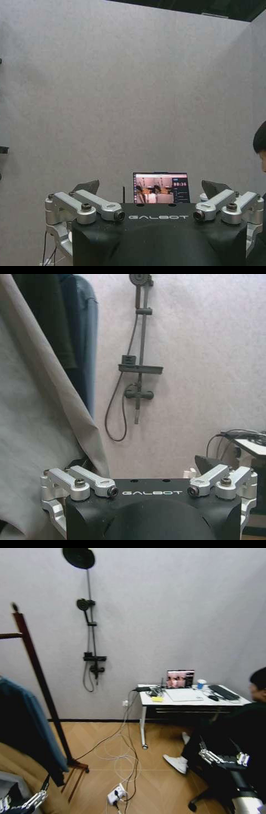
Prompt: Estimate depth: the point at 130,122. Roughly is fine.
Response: 5 ft.

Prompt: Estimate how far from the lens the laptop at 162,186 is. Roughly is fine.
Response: 4 ft.

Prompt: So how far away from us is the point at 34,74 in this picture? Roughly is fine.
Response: 5 ft.

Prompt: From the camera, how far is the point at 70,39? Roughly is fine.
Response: 5 ft.

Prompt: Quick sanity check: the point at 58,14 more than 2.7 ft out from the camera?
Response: Yes.

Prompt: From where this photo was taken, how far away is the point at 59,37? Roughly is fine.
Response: 5 ft.

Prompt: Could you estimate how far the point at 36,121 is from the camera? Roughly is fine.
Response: 5 ft.

